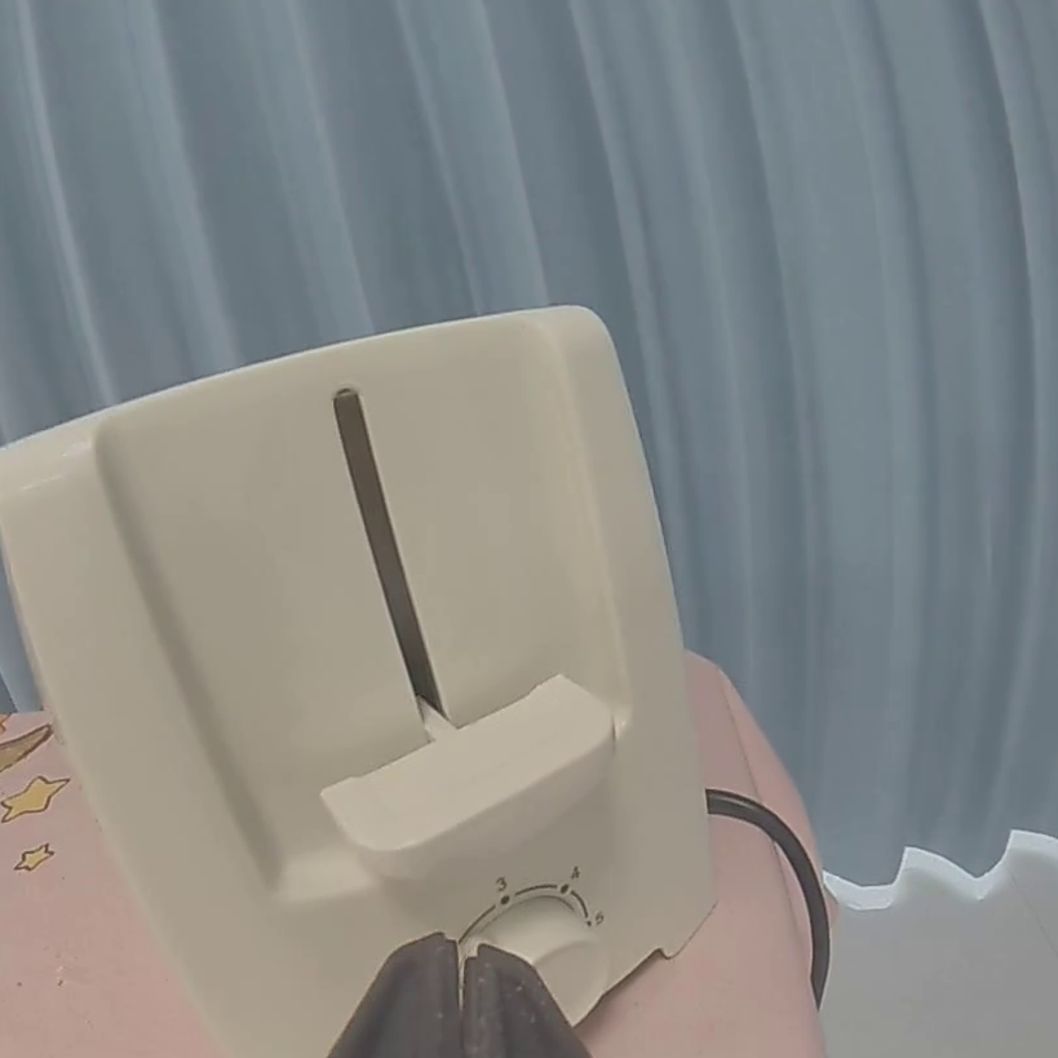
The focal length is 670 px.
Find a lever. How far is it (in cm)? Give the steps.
Pixel: (470, 786)
Edge pixels: (352, 847), (613, 723)
Span in the image = sqrt((613 - 352)**2 + (847 - 723)**2) = 289 px
Actual span ~ 4.8 cm
Distance from the camera = focal length * actual span / span in the image = 670 * 4.8 / 289 = 11.1 cm
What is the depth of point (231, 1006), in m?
0.11
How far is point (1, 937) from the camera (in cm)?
21.7
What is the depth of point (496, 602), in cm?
11.6
